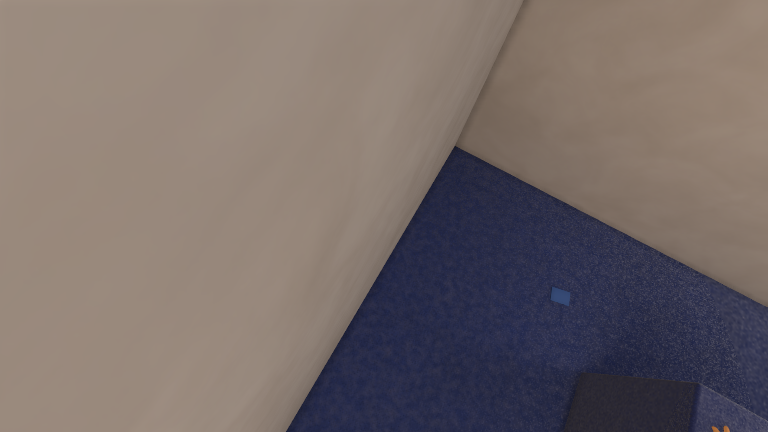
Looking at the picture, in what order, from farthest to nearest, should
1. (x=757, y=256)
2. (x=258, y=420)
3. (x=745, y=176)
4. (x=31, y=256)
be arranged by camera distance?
(x=757, y=256)
(x=745, y=176)
(x=258, y=420)
(x=31, y=256)

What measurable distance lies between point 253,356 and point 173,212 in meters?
0.35

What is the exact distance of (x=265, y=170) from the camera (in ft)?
0.78

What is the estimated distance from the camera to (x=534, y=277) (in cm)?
216.8

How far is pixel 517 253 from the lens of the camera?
222.0 cm

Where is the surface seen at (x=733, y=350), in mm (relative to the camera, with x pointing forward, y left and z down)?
(2088, -2152, 828)

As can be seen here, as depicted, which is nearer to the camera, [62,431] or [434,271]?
[62,431]

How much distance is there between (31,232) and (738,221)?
8.616 feet

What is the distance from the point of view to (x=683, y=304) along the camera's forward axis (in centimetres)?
217.4

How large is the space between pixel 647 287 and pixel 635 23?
5.455 ft

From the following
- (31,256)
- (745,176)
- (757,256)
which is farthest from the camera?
(757,256)

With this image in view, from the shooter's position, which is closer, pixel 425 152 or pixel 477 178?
pixel 425 152

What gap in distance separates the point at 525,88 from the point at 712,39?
2.375 ft

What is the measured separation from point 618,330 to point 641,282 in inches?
15.02

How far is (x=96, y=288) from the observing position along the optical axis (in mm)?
156

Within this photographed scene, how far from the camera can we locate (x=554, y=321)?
81.61 inches

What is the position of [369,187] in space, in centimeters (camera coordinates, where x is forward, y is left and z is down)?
(57.7, 2.5, -4.9)

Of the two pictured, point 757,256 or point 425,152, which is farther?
point 757,256

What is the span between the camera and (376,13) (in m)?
0.27

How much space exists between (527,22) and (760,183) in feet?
4.35

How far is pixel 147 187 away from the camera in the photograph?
6.03 inches

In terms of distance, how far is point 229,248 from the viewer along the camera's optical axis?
0.818 ft

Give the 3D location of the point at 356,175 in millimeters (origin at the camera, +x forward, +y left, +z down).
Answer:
(463, 38, -55)
